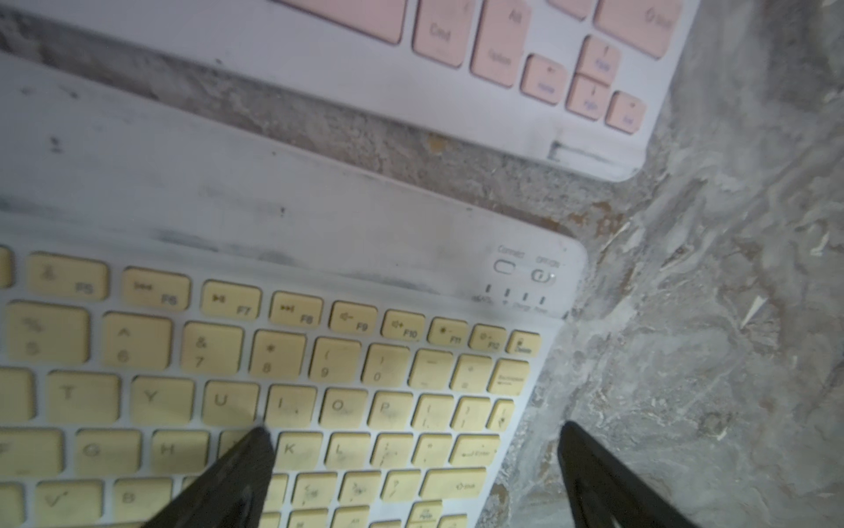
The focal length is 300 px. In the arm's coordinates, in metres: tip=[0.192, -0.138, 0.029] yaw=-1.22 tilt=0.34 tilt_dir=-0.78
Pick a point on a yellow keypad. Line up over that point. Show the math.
Yellow keypad: at (229, 388)
Going straight down, the gripper lands at: (405, 410)
Gap right in the picture ≈ -0.052 m
Gap up in the picture ≈ 0.021 m
Picture right, in the arm's axes = (cos(yaw), sin(yaw)) = (cos(-1.22), sin(-1.22)) = (0.344, -0.939)
Picture up, in the arm's axes = (-sin(yaw), cos(yaw)) = (0.939, 0.344)
Move = gap right * picture right + gap up * picture up = -0.052 * (0.344, -0.939) + 0.021 * (0.939, 0.344) = (0.002, 0.056) m
Goal = tip + move = (0.192, -0.138) + (0.002, 0.056) = (0.194, -0.082) m
Distance to move = sqrt(0.002^2 + 0.056^2) = 0.056 m
Lined up to begin with (within 0.02 m)? 0.056 >= 0.02, so no
